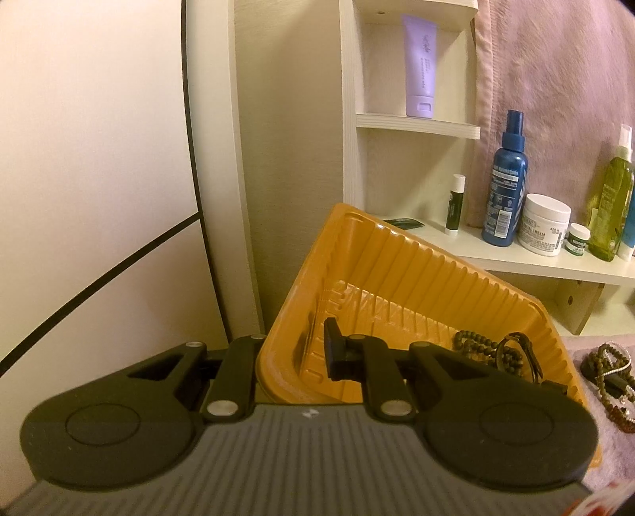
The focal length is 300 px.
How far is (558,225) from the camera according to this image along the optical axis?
24.9 centimetres

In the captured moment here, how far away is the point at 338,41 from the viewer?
0.964ft

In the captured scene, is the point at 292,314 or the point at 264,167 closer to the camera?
the point at 292,314

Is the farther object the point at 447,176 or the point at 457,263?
the point at 447,176

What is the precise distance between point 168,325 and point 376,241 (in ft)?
0.883

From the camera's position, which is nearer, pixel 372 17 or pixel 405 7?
pixel 405 7

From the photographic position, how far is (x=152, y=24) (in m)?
0.223

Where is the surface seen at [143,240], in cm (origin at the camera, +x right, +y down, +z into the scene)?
(-18.7, -1.5, 28.8)

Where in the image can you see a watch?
(524,355)

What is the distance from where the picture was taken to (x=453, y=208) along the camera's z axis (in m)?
0.307

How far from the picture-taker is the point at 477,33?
22.9 centimetres

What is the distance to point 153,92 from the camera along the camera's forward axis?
26.1cm

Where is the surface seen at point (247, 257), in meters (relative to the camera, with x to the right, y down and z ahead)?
(-0.094, 0.004, 0.417)

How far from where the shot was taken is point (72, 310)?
0.198 meters

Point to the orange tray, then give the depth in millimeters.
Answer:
(397, 269), 276 millimeters

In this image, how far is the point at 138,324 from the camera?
0.283 metres

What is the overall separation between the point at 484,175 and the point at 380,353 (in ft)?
1.036

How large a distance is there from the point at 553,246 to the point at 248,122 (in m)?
0.415

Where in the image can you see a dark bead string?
(480, 347)

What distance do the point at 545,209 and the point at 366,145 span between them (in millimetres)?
222
